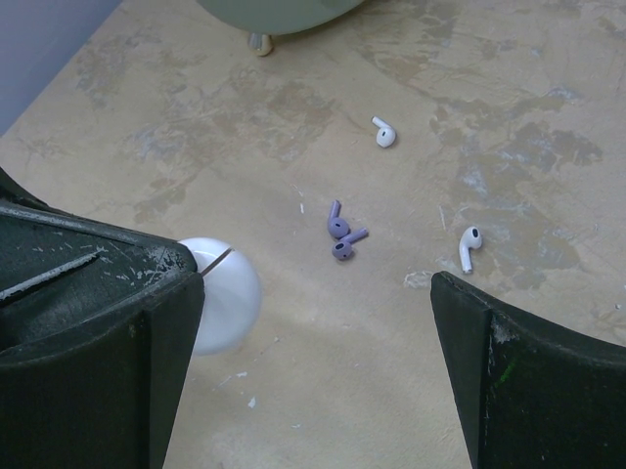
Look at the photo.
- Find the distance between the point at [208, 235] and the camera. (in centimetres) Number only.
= 34.3
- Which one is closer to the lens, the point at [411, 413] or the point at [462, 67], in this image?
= point at [411, 413]
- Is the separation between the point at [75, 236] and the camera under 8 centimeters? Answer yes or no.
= No
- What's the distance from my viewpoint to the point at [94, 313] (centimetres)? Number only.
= 13.9
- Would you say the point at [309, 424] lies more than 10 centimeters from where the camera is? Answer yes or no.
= Yes
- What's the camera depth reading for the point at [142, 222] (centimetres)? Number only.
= 37.0
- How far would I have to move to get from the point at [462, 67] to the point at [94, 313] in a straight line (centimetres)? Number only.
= 33.7
